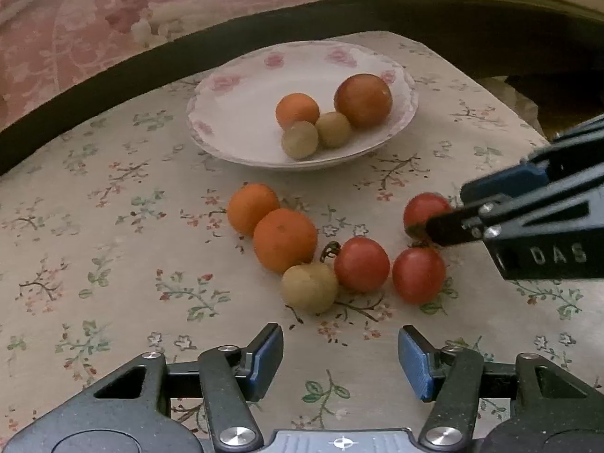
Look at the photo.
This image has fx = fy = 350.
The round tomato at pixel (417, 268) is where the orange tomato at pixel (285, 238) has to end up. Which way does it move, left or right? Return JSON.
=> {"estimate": "right"}
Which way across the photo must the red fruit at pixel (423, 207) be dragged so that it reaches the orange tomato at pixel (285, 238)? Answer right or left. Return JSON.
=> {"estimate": "left"}
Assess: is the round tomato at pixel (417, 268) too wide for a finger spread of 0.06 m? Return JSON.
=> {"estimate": false}
